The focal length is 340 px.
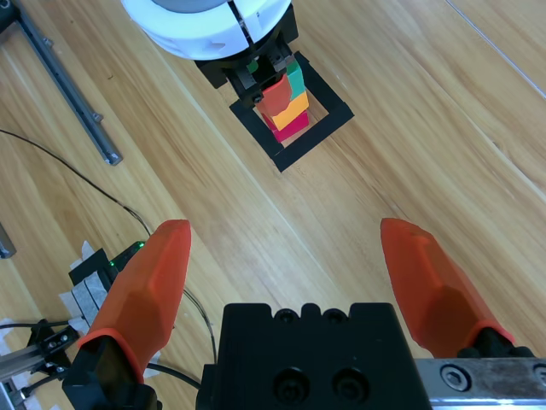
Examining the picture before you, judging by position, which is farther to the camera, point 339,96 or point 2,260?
point 2,260

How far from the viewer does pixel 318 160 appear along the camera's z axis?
1.215 ft

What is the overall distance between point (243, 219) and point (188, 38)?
245 mm

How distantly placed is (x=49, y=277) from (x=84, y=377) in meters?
0.422

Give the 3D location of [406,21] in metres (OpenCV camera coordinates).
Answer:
(0.148, -0.210, 0.366)

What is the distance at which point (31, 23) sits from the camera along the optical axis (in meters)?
0.442

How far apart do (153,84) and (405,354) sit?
1.417ft

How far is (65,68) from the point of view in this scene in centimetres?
44.0

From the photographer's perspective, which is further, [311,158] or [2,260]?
[2,260]

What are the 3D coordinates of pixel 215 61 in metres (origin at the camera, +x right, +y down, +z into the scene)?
(-0.034, -0.090, 0.199)

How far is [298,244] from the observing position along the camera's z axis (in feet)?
1.202

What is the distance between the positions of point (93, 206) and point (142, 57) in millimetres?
197

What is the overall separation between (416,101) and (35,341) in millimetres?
517

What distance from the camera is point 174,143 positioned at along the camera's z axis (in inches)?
15.86

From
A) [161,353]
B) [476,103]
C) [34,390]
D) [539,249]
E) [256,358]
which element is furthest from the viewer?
[34,390]

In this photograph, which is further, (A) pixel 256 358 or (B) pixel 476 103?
(B) pixel 476 103

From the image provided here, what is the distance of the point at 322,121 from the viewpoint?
1.224 feet

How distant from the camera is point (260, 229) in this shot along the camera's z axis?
0.375 metres

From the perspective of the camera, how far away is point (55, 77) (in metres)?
0.425

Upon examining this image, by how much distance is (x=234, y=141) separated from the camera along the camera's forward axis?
1.279ft

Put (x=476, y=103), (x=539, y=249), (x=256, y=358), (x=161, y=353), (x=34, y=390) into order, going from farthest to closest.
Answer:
(x=34, y=390) > (x=161, y=353) > (x=476, y=103) > (x=539, y=249) > (x=256, y=358)

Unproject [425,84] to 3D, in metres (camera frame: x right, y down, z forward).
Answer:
(0.164, -0.137, 0.356)

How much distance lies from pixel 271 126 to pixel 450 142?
18.8 cm
